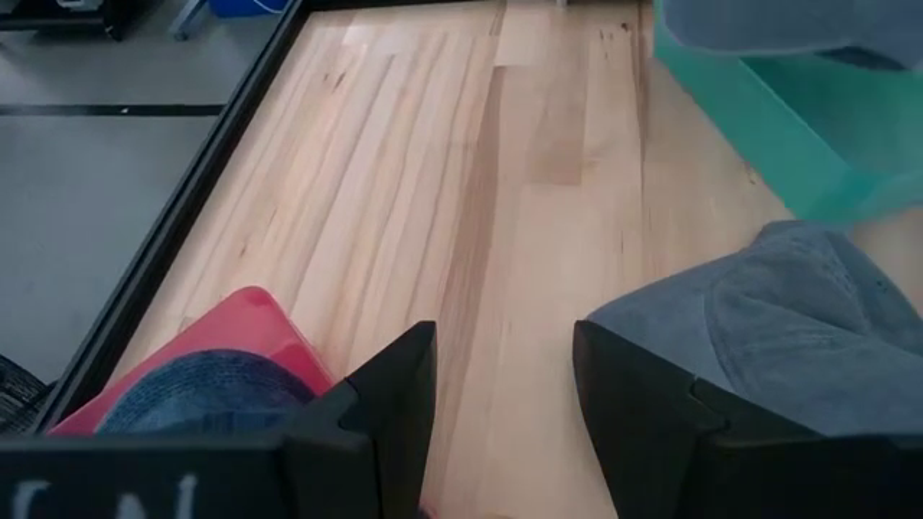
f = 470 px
Depth-wise, along the approach, the red bin at <237, 332> lies in front of the fingers by 15.9 cm.
The left-right offset of the red bin at <237, 332> with respect to the end effector is 15.2 cm left.
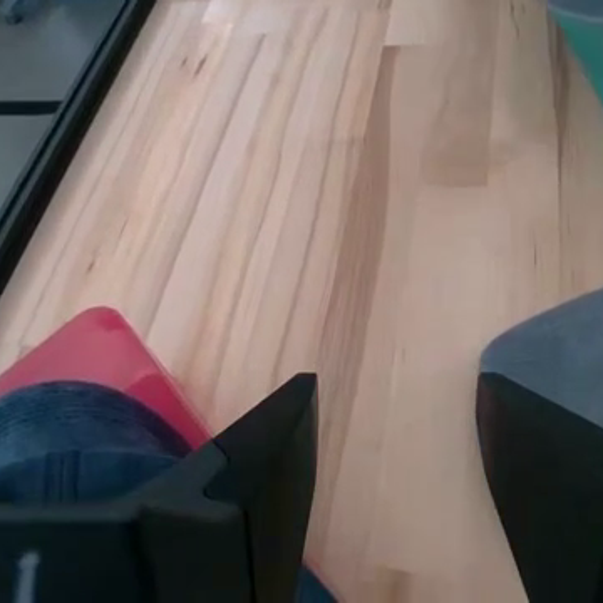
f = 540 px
Depth-wise, along the approach, the blue denim hat at <46, 434> lies in front of the fingers by 11.0 cm.
The left-right offset of the blue denim hat at <46, 434> with respect to the end effector is 14.7 cm left.
